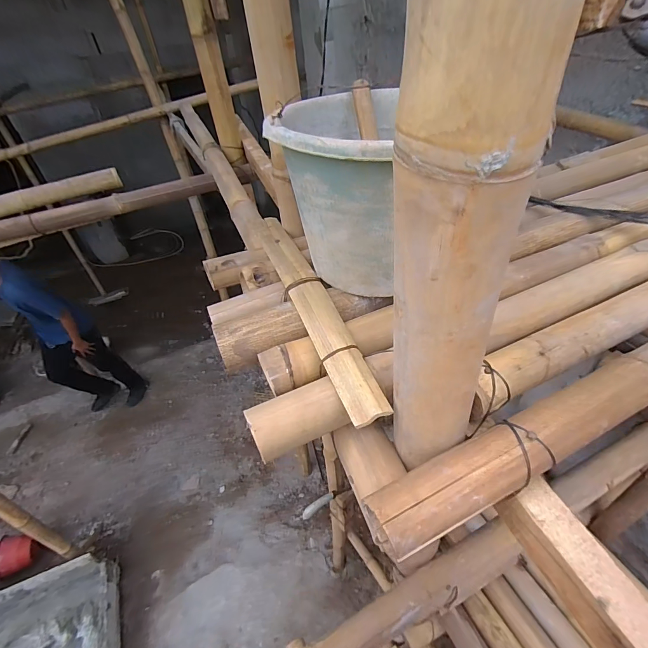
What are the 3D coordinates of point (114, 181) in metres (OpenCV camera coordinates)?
(-0.639, -0.435, 1.090)

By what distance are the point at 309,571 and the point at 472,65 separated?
231.7cm

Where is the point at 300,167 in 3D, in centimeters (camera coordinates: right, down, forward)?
(-2.5, -16.6, 37.9)

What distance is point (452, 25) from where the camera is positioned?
14.5cm

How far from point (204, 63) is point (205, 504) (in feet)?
7.707

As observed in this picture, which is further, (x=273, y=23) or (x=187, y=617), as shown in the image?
(x=187, y=617)

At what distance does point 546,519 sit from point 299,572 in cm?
202.5

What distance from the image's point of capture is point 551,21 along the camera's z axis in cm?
13.8

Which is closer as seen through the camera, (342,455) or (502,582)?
(342,455)

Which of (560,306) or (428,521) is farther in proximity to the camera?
(560,306)

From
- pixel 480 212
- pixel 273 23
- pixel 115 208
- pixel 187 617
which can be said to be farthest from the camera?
pixel 187 617

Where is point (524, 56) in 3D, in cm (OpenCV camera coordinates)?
(8.1, -10.8, 14.4)

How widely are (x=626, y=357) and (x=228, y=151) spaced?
3.651 ft

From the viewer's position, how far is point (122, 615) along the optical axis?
191.7cm

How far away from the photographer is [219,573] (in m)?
1.928

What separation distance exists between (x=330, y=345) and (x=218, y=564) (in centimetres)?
223.0

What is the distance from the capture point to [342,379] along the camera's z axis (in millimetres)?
371

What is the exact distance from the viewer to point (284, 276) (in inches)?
19.54

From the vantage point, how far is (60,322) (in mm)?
2284

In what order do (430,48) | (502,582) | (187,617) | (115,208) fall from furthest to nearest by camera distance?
(187,617), (115,208), (502,582), (430,48)

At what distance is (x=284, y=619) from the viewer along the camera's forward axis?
1.729 m

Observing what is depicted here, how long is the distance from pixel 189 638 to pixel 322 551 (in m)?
0.764

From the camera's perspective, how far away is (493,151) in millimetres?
168
